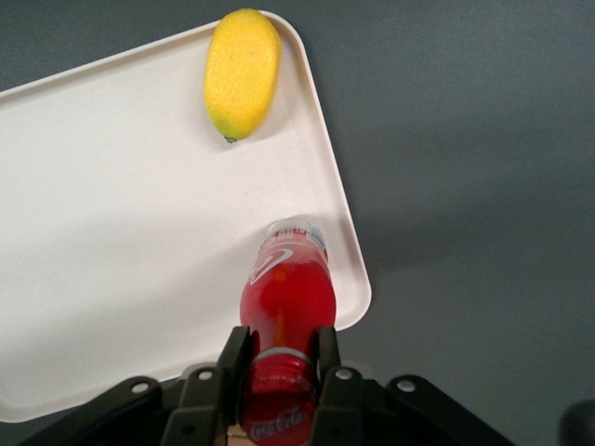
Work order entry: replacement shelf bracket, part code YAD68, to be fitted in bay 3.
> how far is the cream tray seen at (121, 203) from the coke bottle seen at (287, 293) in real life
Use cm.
20.0 cm
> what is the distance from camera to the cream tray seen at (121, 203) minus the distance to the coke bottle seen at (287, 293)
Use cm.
13.5 cm
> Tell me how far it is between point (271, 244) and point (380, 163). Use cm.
13.3 cm
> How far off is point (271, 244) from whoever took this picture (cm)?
21.1 cm
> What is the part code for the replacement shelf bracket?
YAD68
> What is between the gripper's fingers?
A red Coca-Cola bottle
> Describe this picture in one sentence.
A black gripper is at a red drink bottle near the corner of a pale tray that also has a yellow lemon on it, all on a dark grey surface.
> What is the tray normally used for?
Holding or carrying things
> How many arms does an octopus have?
An octopus has eight arms.
